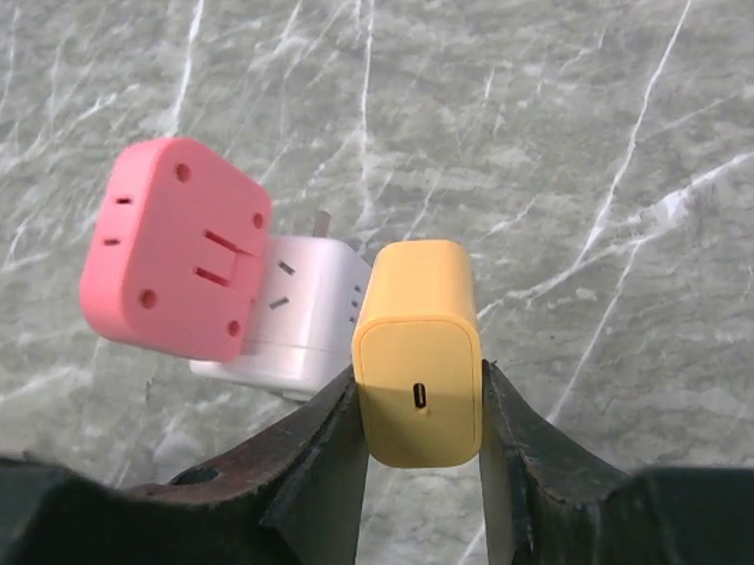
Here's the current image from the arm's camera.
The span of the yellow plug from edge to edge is 0.027 meters.
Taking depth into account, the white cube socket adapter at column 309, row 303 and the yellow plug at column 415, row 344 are 0.093 meters apart.
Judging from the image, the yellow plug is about 0.057 meters long.
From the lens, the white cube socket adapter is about 0.200 meters away.
